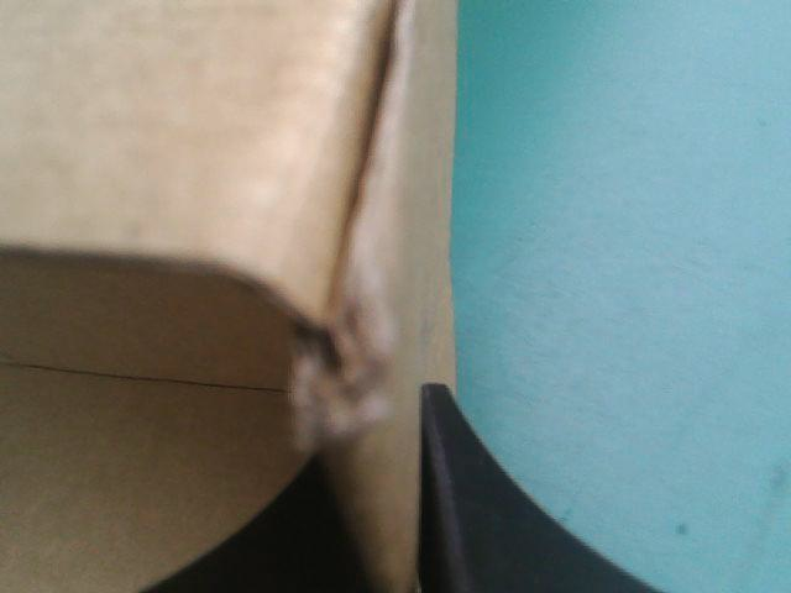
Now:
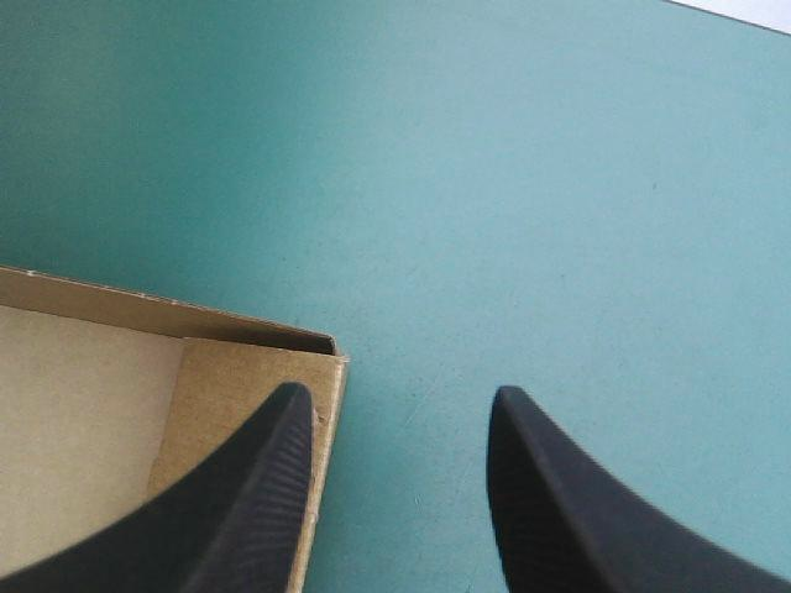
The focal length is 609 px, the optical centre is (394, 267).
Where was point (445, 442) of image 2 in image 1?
[560, 295]
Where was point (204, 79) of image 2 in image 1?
out of view
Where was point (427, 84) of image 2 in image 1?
out of view
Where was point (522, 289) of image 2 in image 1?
[710, 126]
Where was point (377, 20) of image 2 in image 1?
out of view
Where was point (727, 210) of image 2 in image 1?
out of view
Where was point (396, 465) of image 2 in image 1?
[484, 308]
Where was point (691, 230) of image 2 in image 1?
out of view
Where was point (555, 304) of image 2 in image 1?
[761, 149]
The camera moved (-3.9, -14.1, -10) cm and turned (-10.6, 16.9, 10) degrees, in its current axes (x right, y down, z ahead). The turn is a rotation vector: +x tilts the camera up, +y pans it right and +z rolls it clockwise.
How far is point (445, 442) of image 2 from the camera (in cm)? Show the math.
In image 1: (560, 295)
Lens distortion: small
With the camera's turn undone = (560, 295) rotated by (10.6, -16.9, -10) degrees = (370, 169)
Parallax in y = 169 - 442 = -273 px
Pixels from centre = 169 - 267 = -98 px
Depth = (focal length · move down - pixels from centre · move ahead) / parallax = (609 · (-14.1) - (-98) · (-10)) / (-273) = (-8586.9 - 980) / (-273) = -9566.9 / (-273) = 35.0 cm
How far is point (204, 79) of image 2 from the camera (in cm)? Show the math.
In image 1: out of view, so can't triangulate
Depth ≈ 38.7 cm
